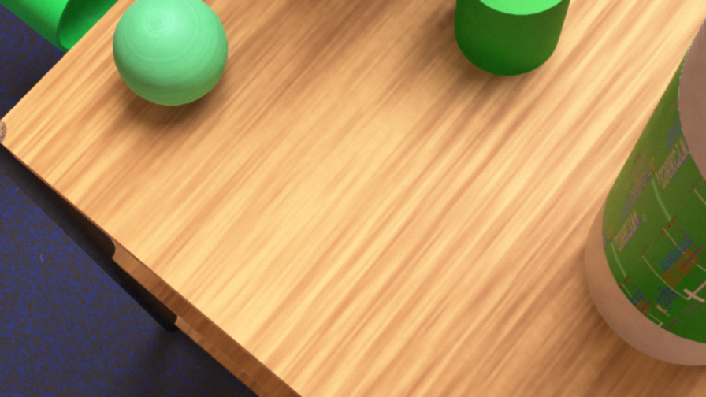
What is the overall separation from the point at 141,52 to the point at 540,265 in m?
0.171

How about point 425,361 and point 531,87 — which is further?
point 531,87

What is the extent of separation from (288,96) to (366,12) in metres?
0.049

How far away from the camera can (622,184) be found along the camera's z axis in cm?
34.2

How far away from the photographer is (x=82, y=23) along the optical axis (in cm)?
75.2

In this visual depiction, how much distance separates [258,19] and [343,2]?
0.036 m

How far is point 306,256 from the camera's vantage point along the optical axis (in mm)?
419

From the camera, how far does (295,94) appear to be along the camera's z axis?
17.34 inches

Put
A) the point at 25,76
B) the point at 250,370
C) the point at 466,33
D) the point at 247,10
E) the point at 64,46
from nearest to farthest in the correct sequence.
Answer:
the point at 466,33
the point at 247,10
the point at 250,370
the point at 64,46
the point at 25,76

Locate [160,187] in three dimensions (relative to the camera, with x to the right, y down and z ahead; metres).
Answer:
(-0.076, -0.005, 0.430)

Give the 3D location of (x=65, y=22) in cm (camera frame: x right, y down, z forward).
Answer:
(-19.8, -12.2, 74.8)

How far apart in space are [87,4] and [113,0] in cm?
1.9

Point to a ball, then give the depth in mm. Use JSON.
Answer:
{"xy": [170, 50], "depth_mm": 403}

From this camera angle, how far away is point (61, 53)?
0.864 metres

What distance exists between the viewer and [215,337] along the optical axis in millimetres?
589

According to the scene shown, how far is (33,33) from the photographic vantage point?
0.871 metres

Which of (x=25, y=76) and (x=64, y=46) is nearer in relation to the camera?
(x=64, y=46)

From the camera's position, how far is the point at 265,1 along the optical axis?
1.492 ft
